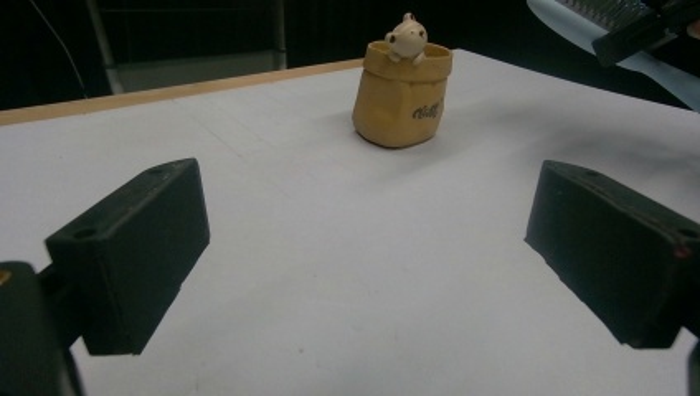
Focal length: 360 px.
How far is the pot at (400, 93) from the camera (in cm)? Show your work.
True size ~ 7.4 cm
Opposite edges: (390, 148), (408, 59)
Apparent size = sqrt((408 - 390)**2 + (148 - 59)**2) = 91 px
Distance = focal length * true size / apparent size = 360 * 7.4 / 91 = 29.3 cm
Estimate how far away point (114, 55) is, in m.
1.408
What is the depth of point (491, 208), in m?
0.255
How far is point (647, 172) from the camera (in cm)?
32.0
